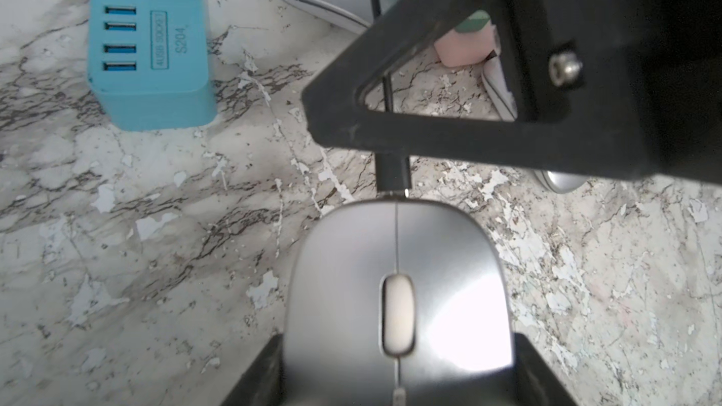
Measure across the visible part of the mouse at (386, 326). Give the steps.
Real size: about 5.2 cm
Edges: (285, 326), (510, 326)
Apparent size = 510 - 285 = 225 px
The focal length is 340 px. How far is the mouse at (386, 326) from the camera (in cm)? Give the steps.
Distance = focal length * real size / apparent size = 340 * 5.2 / 225 = 7.9 cm
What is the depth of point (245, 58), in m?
0.211
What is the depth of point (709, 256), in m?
0.281
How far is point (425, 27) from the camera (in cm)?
7.1
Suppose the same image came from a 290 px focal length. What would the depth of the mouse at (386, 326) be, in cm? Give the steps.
Distance = focal length * real size / apparent size = 290 * 5.2 / 225 = 6.7 cm
